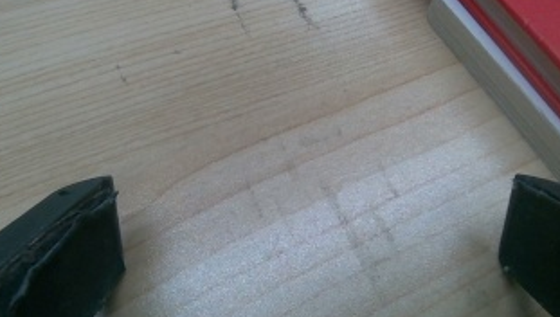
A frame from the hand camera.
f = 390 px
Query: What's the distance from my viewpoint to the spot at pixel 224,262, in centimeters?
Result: Roughly 9.6 cm.
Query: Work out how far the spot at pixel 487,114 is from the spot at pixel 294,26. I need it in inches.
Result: It comes to 2.6 in.
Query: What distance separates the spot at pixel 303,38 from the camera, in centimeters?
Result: The spot at pixel 303,38 sits about 13.0 cm away.
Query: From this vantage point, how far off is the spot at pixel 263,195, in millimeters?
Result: Roughly 104 mm.
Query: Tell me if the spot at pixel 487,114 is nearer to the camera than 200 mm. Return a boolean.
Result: true
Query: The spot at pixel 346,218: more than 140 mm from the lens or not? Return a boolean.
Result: false
